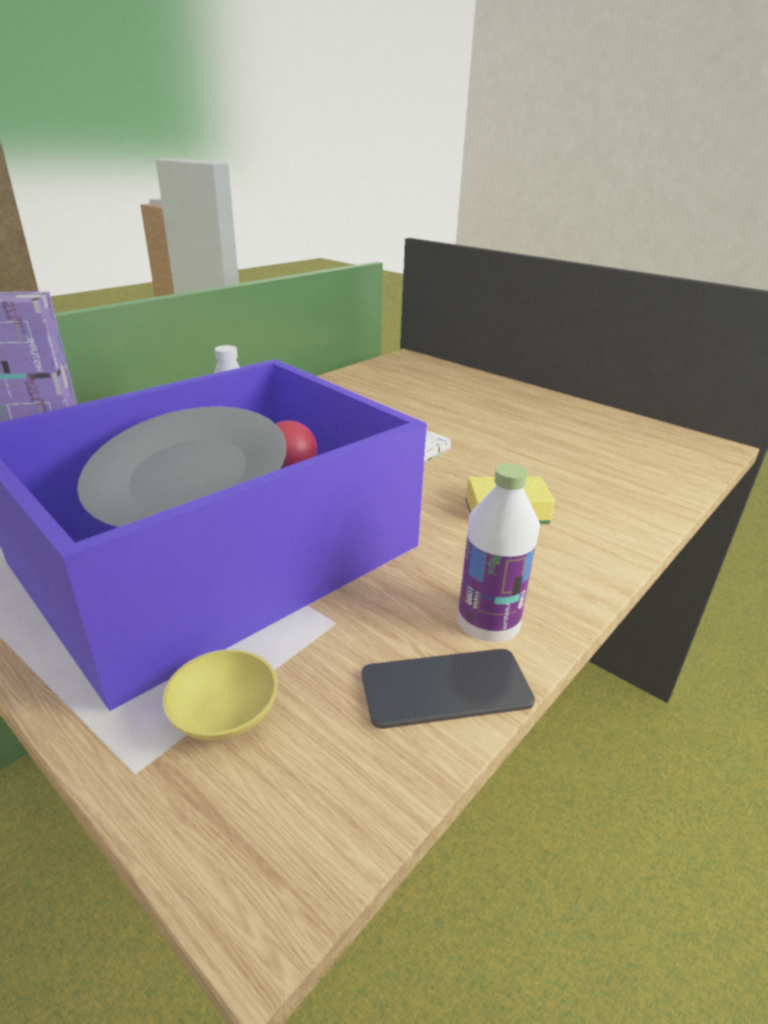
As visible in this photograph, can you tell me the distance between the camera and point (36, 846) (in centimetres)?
108.5

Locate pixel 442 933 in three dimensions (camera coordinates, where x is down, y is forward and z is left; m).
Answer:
(0.678, 0.985, -0.094)

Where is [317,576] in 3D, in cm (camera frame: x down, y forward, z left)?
(7.1, 67.4, 7.3)

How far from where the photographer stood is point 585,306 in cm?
118.8

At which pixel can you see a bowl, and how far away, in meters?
[220,694], 0.565 meters

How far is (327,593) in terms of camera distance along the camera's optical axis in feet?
2.291

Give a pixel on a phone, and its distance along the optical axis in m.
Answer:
[445,688], 0.575 m

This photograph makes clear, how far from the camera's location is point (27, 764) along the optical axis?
1.224 meters

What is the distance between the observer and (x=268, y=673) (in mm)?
566

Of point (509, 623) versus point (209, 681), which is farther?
point (509, 623)

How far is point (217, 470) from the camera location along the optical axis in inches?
26.70

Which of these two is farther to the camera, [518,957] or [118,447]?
[518,957]

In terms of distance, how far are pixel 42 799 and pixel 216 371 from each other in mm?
893

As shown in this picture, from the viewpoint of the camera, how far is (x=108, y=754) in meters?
0.513

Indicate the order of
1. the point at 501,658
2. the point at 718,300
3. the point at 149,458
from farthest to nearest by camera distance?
the point at 718,300 → the point at 149,458 → the point at 501,658

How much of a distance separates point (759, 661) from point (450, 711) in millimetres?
1328

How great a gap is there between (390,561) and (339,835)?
353 mm

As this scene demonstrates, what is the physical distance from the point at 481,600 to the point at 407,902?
695mm

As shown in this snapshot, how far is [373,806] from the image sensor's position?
0.480 m
